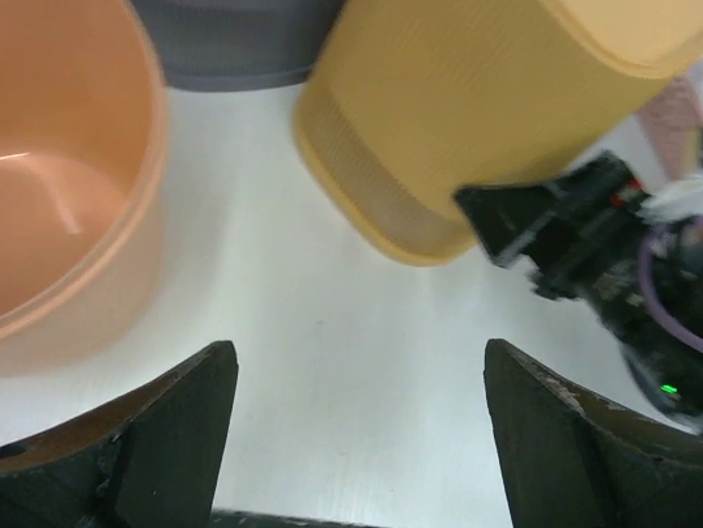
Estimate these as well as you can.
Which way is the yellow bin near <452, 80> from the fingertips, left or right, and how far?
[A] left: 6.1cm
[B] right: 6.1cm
[B] right: 6.1cm
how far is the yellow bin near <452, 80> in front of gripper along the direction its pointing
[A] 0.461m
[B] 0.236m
[B] 0.236m
